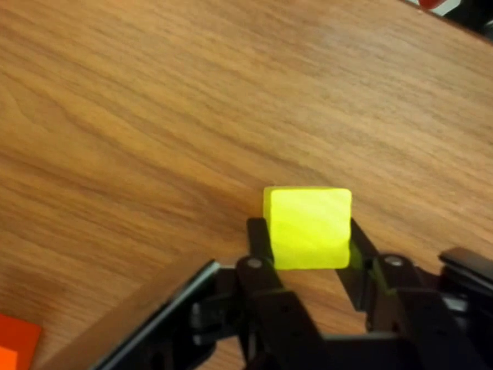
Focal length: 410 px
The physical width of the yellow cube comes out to 3.1 cm.
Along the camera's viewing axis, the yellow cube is 15.4 cm out.
